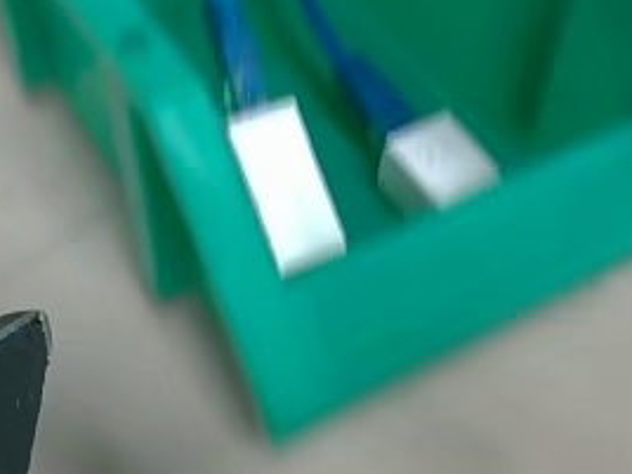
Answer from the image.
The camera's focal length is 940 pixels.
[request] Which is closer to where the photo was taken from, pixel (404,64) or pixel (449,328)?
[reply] pixel (449,328)
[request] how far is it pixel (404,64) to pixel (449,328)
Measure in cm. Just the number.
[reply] 9.2
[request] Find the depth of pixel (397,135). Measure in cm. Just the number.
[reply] 24.2
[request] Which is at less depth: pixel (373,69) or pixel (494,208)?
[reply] pixel (494,208)
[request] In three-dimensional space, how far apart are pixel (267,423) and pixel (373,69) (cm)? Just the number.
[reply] 11.5
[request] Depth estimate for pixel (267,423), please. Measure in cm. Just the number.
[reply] 18.4
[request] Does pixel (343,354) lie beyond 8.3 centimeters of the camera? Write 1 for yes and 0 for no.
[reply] 1
